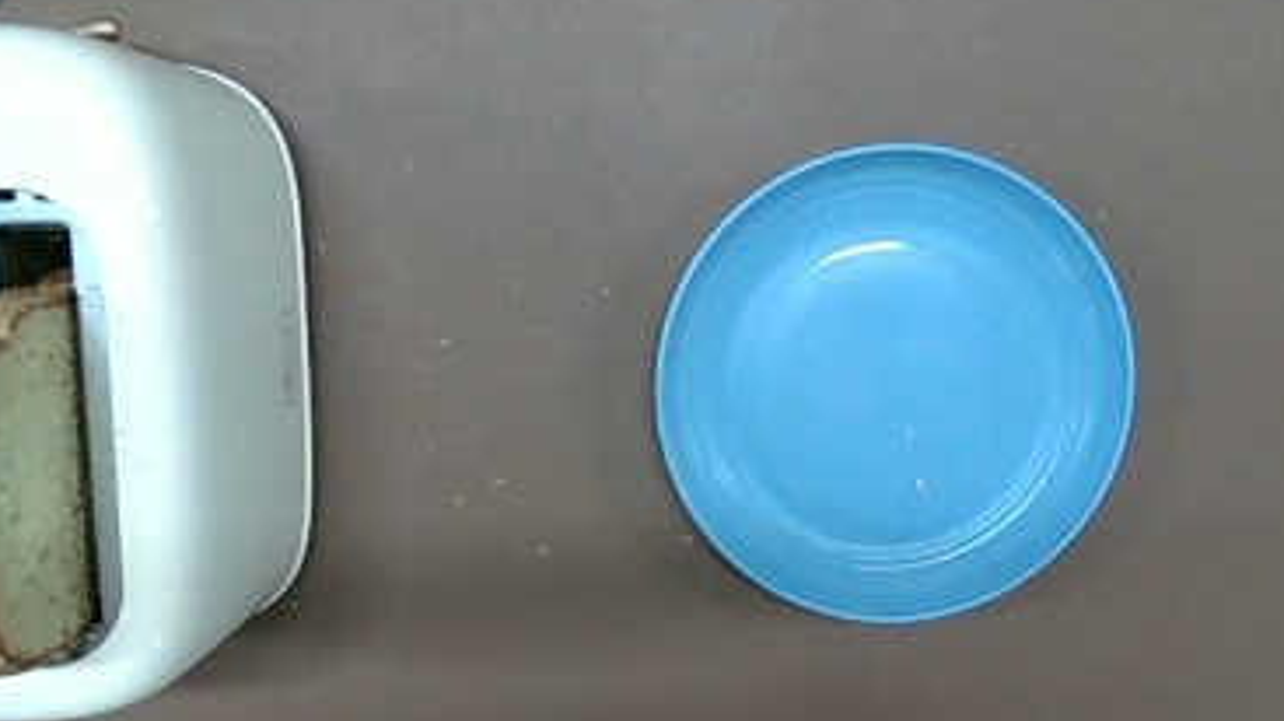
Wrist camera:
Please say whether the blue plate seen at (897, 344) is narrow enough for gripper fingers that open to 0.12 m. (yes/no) No.
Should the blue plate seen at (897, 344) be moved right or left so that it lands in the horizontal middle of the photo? left
